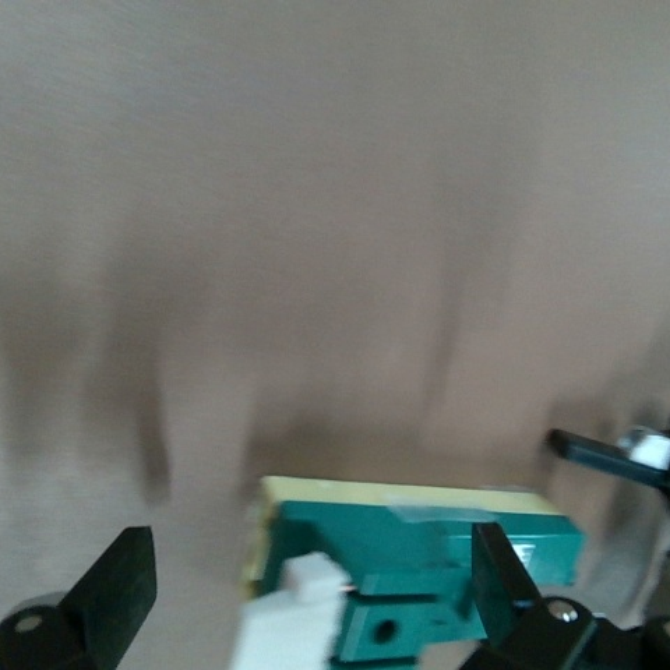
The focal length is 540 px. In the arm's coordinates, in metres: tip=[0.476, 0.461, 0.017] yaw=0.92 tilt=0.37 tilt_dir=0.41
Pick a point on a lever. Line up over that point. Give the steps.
Lever: pixel (298, 614)
Going straight down, the gripper lands at: (313, 533)
Offset right in the image ≈ -0.011 m
Offset up in the image ≈ -0.003 m
Image right, in the arm's axes = (cos(yaw), sin(yaw)) = (cos(0.92), sin(0.92)) = (0.606, 0.796)
Image up, in the arm's axes = (-sin(yaw), cos(yaw)) = (-0.796, 0.606)
Move = offset right × image right + offset up × image up = -0.011 × (0.606, 0.796) + (-0.003) × (-0.796, 0.606) = (-0.004, -0.011) m
Target = tip + move = (0.476, 0.461) + (-0.004, -0.011) = (0.472, 0.450) m
Distance to move = √((-0.004)² + (-0.011)²) = 0.012 m
Lined up before moving (within 0.02 m)? 0.012 < 0.02, so yes
